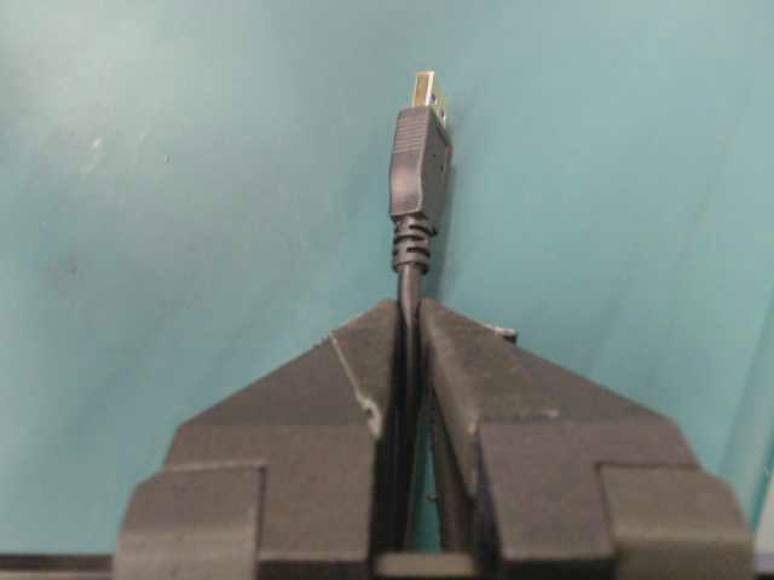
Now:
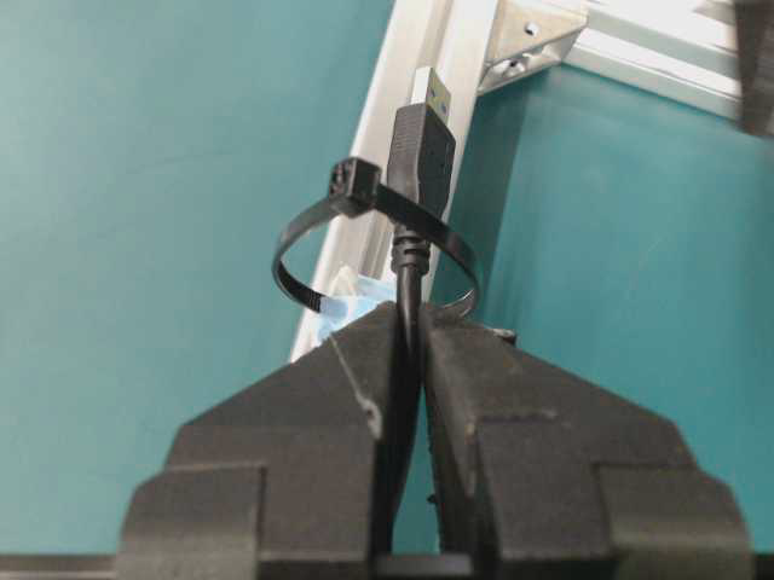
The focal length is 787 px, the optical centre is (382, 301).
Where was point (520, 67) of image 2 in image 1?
out of view
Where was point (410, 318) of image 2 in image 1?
moved
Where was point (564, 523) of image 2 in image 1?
on the gripper
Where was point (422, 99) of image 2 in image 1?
moved
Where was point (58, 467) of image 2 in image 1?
out of view
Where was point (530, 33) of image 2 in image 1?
out of view
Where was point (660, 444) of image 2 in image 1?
on the gripper
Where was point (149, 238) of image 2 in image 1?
[608, 307]
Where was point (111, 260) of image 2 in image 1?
[562, 326]
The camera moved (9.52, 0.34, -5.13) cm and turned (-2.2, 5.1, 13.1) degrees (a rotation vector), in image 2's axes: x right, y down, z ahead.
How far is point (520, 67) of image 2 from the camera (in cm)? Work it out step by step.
In image 1: out of view, so can't triangulate
Depth ≈ 24.4 cm
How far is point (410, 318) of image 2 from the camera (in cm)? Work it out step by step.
In image 1: it moved, so can't triangulate
Depth ≈ 15.3 cm
